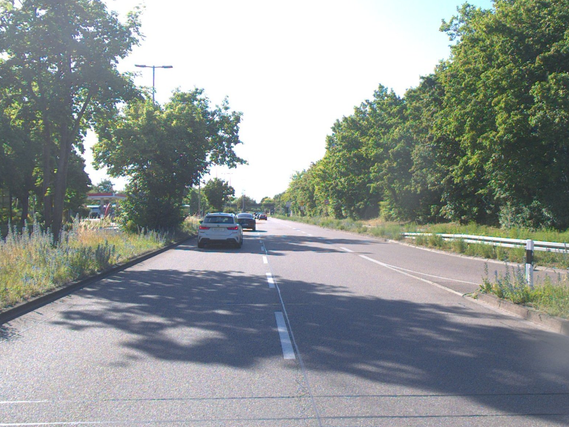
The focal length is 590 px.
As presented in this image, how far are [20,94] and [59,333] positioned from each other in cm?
1401

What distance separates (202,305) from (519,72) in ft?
74.4

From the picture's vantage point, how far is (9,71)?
17.6 m

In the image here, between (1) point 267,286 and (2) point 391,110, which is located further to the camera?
(2) point 391,110

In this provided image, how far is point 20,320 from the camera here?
8350mm

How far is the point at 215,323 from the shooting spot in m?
8.16

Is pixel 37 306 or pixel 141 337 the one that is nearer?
pixel 141 337

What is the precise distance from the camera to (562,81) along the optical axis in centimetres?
2360

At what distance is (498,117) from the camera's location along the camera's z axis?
2739cm

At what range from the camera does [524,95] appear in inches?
1070

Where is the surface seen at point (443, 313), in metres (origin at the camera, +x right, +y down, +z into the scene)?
(2.47, 1.48, 9.09)

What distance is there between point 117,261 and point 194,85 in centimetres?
3046

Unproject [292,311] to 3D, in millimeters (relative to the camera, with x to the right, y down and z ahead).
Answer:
(125, 1434, 9090)

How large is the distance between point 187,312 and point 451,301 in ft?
15.2

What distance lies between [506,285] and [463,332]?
303 centimetres

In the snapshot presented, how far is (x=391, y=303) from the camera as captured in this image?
1004 cm

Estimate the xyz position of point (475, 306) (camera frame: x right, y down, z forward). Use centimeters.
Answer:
(319, 148, 973)

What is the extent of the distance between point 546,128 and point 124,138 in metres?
20.8

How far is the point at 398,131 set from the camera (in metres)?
46.5

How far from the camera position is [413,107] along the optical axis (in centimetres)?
4628

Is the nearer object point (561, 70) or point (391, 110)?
point (561, 70)

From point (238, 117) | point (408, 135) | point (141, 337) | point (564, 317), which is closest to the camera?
point (141, 337)

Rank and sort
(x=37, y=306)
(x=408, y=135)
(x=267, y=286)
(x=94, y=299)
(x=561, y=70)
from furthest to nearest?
(x=408, y=135) → (x=561, y=70) → (x=267, y=286) → (x=94, y=299) → (x=37, y=306)
